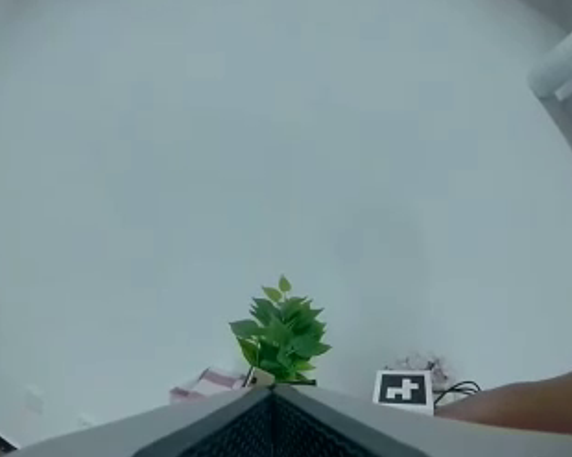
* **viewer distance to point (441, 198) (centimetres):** 79.8
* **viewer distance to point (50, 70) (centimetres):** 87.1
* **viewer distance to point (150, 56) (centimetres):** 87.1
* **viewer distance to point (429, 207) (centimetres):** 79.2
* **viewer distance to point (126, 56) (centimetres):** 87.3
